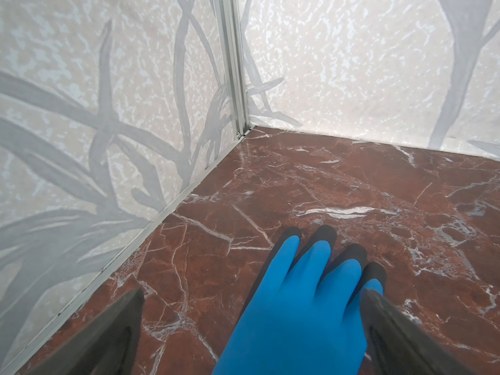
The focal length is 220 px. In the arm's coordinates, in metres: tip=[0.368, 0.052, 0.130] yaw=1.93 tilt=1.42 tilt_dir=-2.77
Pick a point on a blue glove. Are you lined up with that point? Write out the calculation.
Blue glove: at (297, 305)
Spot straight below the gripper: below the picture
Gap right in the picture: about 0.030 m
Gap up in the picture: about 0.043 m
Picture right, in the arm's axes = (cos(yaw), sin(yaw)) = (cos(1.93), sin(1.93)) = (-0.352, 0.936)
Picture up, in the arm's axes = (-sin(yaw), cos(yaw)) = (-0.936, -0.352)
Move = gap right * picture right + gap up * picture up = 0.030 * (-0.352, 0.936) + 0.043 * (-0.936, -0.352) = (-0.051, 0.013) m
Target = tip + move = (0.368, 0.052) + (-0.051, 0.013) = (0.317, 0.065) m
Distance to move = sqrt((-0.051)^2 + 0.013^2) = 0.053 m
Lined up (within 0.02 m)? 0.053 >= 0.02, so no
